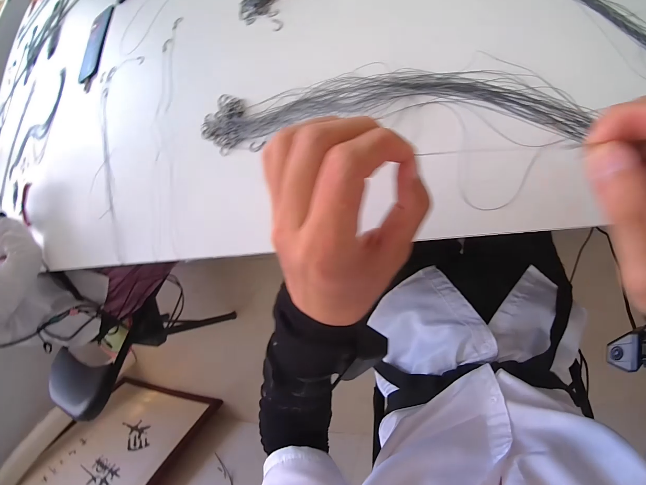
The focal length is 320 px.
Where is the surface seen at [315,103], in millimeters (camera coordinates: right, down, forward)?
(-12, -116, 256)

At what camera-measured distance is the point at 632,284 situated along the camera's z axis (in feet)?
0.297

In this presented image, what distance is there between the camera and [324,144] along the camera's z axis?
13.3 cm

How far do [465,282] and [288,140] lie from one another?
1.183 feet

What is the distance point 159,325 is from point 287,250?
0.904 metres

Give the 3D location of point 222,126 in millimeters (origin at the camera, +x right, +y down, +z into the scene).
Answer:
(-102, -108, 286)

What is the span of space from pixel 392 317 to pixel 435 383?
0.112 metres

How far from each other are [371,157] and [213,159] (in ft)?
0.711

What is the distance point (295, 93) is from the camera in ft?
0.852

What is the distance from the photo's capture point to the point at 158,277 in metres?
0.832

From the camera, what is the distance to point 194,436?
1.113m

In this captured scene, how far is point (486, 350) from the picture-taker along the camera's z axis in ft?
1.115

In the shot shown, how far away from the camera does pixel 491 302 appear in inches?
15.04

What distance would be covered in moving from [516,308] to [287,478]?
1.164 ft

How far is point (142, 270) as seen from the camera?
0.806 meters

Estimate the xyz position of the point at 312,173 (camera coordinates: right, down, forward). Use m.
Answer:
(-0.005, -0.029, 0.136)

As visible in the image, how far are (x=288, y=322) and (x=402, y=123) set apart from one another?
0.568 feet

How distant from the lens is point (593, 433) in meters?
0.187
